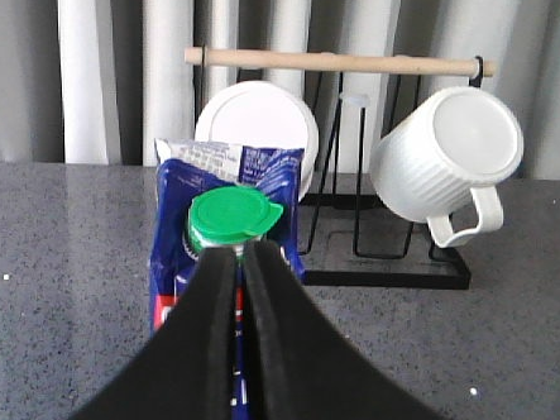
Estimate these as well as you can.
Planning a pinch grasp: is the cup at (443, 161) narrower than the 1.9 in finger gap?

No.

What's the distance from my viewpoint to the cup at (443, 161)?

I'd say 16.5 in.

